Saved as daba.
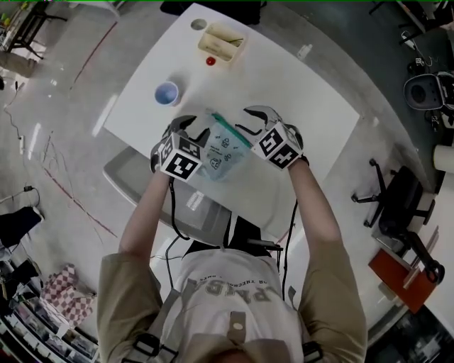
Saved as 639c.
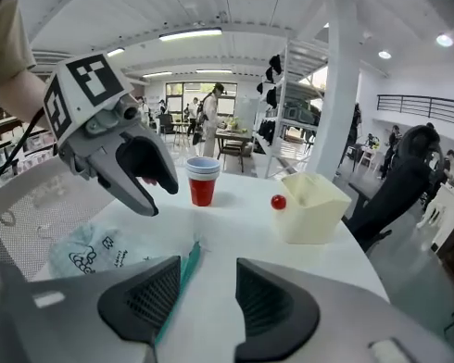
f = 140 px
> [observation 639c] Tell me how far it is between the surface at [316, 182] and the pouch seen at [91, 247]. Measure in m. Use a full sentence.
The segment joining the surface at [316, 182] and the pouch seen at [91, 247] has a length of 0.405 m.
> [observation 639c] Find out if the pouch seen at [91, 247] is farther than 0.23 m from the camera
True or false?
false
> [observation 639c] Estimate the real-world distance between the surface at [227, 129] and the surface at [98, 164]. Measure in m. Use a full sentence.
A string stretched from the surface at [227, 129] to the surface at [98, 164] would measure 2.790 m.
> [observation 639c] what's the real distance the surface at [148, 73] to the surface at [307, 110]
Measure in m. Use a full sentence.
The vector from the surface at [148, 73] to the surface at [307, 110] has a length of 5.456 m.
